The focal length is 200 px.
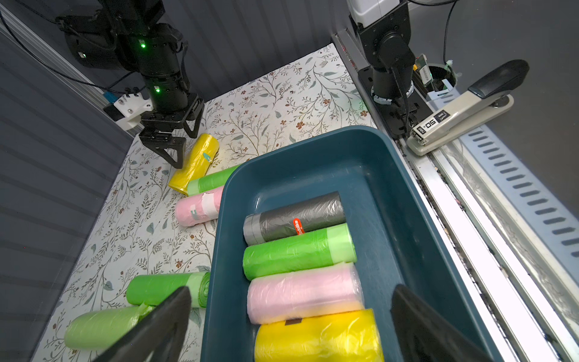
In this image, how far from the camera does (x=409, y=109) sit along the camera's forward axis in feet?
1.116

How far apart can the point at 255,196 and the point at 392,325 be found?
0.819 feet

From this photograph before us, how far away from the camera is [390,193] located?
0.880 feet

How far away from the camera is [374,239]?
0.877ft

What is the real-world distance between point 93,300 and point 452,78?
2.499 ft

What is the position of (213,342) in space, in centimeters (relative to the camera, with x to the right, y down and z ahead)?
(-8.0, 16.1, 21.5)

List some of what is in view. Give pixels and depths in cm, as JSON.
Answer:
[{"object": "grey roll", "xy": [293, 215], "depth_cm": 28.5}]

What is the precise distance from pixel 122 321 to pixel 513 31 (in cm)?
77.2

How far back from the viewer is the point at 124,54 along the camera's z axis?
0.959 feet

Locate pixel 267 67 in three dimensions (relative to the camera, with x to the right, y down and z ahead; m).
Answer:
(-0.069, -0.326, 0.628)

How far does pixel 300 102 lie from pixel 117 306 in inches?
20.41

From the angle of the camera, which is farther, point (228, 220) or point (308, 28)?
point (308, 28)

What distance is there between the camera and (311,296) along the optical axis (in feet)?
0.699

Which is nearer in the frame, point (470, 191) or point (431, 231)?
point (431, 231)

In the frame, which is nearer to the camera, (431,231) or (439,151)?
(431,231)

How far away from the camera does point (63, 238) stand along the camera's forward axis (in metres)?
0.480

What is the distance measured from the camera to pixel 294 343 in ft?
0.665

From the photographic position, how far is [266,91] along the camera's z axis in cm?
54.7
